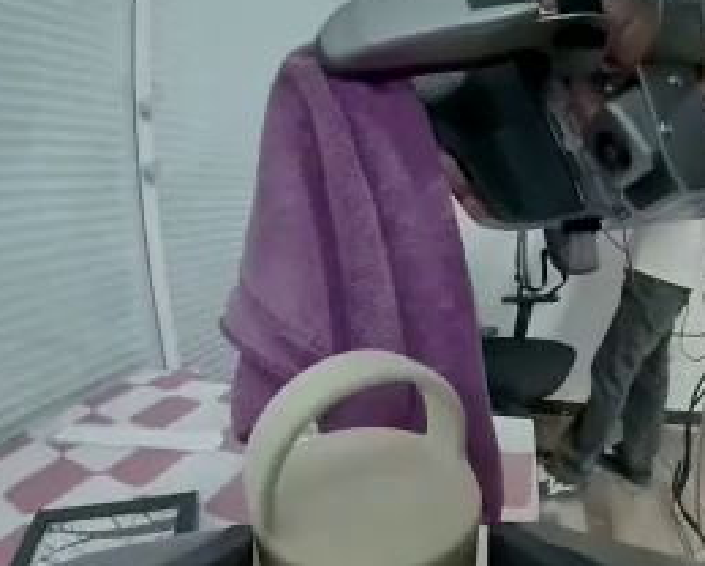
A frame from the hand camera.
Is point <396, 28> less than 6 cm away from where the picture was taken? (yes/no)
no
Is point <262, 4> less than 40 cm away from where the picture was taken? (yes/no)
no
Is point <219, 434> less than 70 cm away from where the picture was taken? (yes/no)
yes
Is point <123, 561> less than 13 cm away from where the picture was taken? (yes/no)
yes
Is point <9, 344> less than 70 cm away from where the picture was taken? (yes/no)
yes
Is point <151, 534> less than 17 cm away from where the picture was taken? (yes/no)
no
